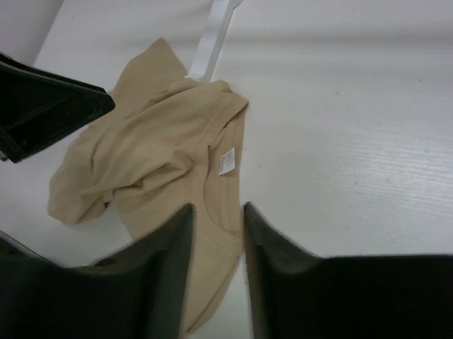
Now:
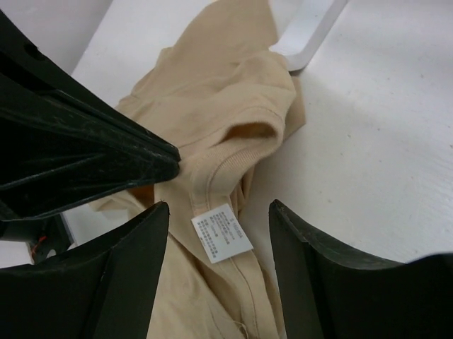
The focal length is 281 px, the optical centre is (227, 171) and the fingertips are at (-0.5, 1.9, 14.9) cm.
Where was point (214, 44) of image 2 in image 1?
[143, 82]
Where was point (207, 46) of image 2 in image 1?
[137, 85]
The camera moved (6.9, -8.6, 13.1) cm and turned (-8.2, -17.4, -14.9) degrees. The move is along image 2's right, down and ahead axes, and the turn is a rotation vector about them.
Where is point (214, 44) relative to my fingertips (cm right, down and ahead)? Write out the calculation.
Same point in image 1: (143, 82)
Lens distortion: small
With the camera's turn undone = (143, 82) rotated by (8.2, 17.4, 14.9) degrees = (259, 31)
Disparity in x = 259 - 214 = 45 px
Pixels from centre = 259 - 227 = 32 px
Depth = (focal length * move right - pixels from centre * move ahead) / disparity = (281 * 6.9 - 32 * 13.1) / 45 = (1938.9 - 419.2) / 45 = 1519.7 / 45 = 33.8 cm
Right of the camera ≈ -1.6 cm
Down from the camera ≈ -15.5 cm
From the fingertips = (right, down, depth) - fingertips = (-1.6, -15.5, 33.8) - (-0.5, 1.9, 14.9) = (-1.1, -17.4, 18.9) cm
Between the fingers? no
